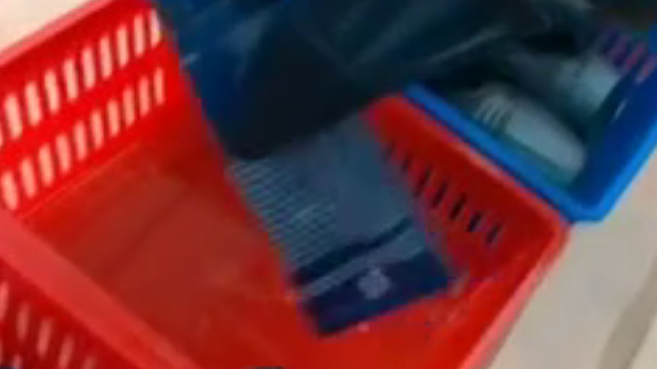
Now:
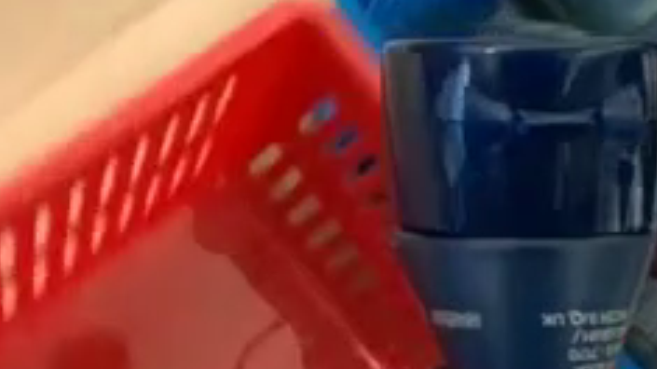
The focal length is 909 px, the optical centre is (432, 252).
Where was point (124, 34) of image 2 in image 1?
hidden
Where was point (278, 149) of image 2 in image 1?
hidden
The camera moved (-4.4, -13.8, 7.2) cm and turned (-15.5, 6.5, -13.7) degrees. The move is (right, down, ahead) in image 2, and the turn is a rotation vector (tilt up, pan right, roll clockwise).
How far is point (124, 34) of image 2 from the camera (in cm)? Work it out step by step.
Match in image 1: hidden, so can't triangulate
Depth: about 20.8 cm
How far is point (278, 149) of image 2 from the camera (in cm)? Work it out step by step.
Match in image 1: hidden, so can't triangulate
Depth: about 19.8 cm
